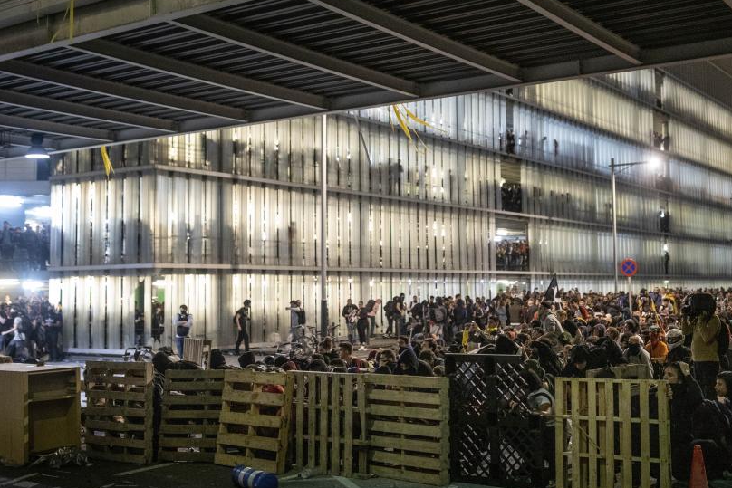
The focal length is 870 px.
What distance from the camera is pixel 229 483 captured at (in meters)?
10.5

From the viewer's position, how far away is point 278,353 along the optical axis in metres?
20.0

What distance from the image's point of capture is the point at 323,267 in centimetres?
2724

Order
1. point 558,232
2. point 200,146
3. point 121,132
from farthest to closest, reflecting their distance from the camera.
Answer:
point 558,232 > point 200,146 > point 121,132

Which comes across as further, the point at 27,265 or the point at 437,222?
the point at 437,222

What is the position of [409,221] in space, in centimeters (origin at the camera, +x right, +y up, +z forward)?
(222, 115, 4389)

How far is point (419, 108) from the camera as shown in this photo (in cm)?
4461

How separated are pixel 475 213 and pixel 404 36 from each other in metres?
37.9

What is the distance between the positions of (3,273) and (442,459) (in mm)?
28741

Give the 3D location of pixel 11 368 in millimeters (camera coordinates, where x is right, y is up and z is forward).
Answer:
(-5001, -1750, 12181)

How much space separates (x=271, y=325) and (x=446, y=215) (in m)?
15.3

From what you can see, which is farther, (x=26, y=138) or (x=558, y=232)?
(x=558, y=232)

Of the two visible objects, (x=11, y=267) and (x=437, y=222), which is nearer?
(x=11, y=267)

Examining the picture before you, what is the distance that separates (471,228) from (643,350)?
117ft

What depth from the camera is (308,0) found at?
35.2 ft

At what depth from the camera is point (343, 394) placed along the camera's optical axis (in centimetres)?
1096

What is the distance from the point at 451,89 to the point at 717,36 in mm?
4384

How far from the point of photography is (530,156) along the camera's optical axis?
2143 inches

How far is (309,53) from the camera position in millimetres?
13170

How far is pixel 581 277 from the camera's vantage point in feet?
198

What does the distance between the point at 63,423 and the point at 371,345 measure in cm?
2396

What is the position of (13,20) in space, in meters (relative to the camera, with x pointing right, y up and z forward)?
(-4.90, 3.11, 12.01)

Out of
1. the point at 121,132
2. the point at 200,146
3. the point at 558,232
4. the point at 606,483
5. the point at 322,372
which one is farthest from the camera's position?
the point at 558,232
